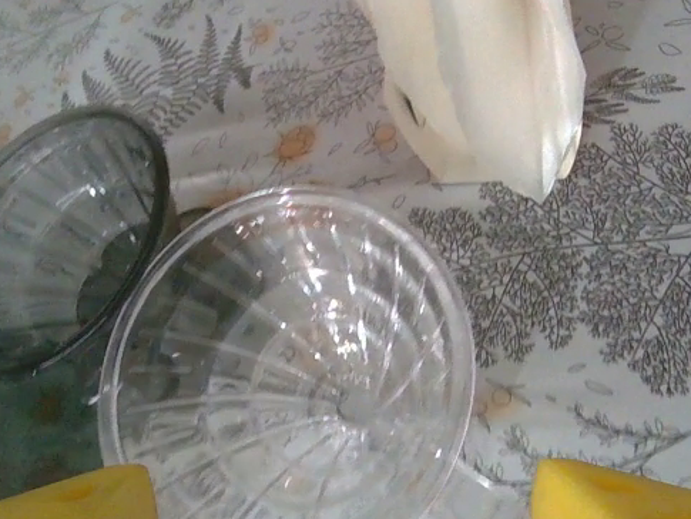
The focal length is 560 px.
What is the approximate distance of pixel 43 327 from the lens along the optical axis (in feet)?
0.724

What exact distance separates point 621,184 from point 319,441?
0.500 feet

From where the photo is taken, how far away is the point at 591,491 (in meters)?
0.076

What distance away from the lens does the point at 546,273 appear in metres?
0.215

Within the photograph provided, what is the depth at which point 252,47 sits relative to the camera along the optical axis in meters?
0.312

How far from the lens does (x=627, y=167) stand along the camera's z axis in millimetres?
221

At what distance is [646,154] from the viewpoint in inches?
8.71

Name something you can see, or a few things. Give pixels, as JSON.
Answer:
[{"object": "clear dripper", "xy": [289, 377]}]

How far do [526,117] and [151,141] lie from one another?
0.127 m

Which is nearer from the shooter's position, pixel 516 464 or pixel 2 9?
pixel 516 464

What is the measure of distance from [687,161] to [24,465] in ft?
1.036

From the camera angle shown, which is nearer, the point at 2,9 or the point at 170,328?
the point at 170,328

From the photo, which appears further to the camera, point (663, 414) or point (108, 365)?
point (663, 414)

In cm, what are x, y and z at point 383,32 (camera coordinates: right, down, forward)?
(1.4, -8.1, 20.1)

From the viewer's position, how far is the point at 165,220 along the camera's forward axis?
183 mm

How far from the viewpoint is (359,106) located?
274 millimetres

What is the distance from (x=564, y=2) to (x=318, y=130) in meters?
0.129

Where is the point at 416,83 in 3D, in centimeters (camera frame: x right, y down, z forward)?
(2.6, -6.5, 20.7)
